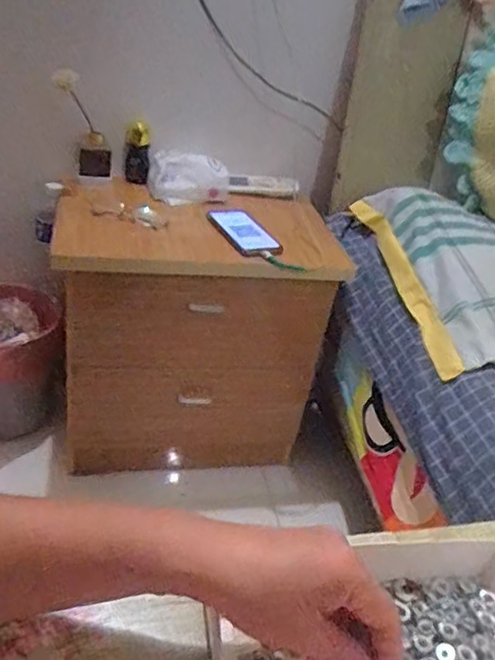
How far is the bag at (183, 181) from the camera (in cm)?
100.1
